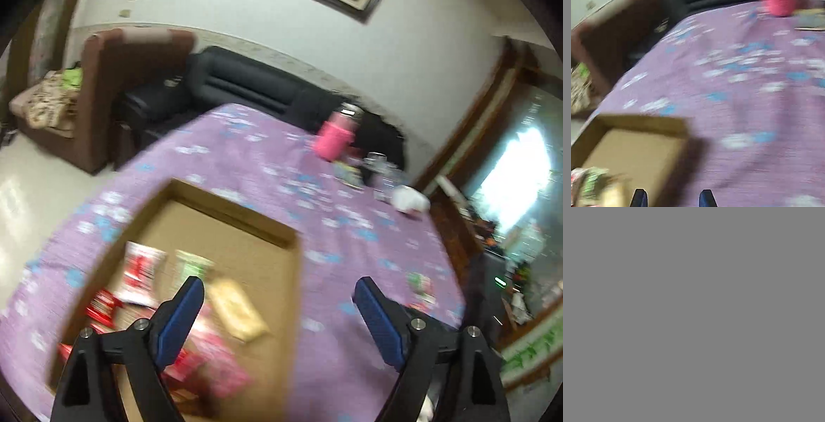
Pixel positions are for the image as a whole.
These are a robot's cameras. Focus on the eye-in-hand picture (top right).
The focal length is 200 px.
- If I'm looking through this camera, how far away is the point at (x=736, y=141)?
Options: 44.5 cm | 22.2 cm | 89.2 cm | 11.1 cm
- 22.2 cm
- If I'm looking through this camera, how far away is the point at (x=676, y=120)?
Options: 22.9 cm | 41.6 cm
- 22.9 cm
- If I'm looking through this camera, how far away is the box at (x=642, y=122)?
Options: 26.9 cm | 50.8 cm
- 26.9 cm
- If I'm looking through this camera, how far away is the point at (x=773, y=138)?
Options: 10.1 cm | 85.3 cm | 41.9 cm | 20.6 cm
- 20.6 cm
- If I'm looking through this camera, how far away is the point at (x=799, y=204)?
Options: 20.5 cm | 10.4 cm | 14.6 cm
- 14.6 cm
